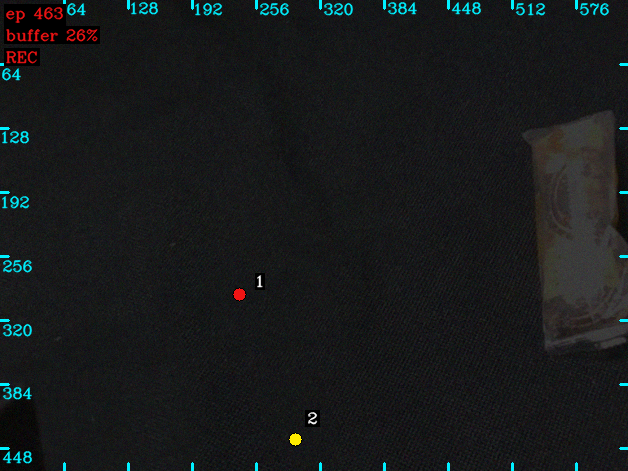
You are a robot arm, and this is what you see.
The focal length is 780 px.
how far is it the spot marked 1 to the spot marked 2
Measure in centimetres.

8.1

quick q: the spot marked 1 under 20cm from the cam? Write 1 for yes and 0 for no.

0

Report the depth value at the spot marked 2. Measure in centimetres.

35.5

